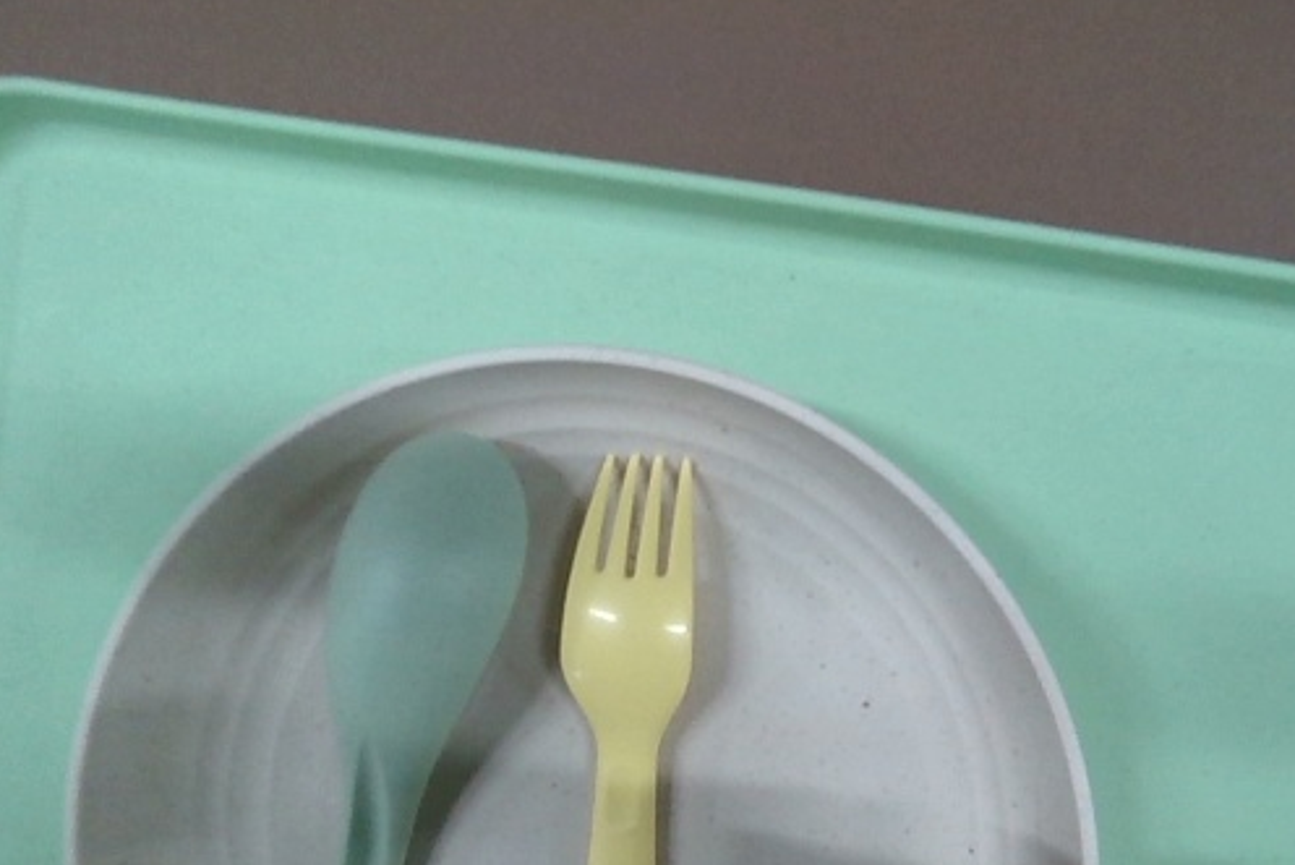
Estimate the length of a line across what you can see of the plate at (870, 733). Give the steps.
Actual span: about 18.8 cm
Edges: (77, 755), (1082, 772)
Span in the image = sqrt((1082 - 77)^2 + (772 - 755)^2) = 1005 px
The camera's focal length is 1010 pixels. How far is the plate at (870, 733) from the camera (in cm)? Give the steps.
Distance from the camera = focal length * actual span / span in the image = 1010 * 18.8 / 1005 = 18.9 cm
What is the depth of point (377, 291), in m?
0.21
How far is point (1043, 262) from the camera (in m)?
0.20
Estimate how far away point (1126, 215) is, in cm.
20.1
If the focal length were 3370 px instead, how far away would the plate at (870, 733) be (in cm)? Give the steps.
Distance from the camera = focal length * actual span / span in the image = 3370 * 18.8 / 1005 = 63.0 cm
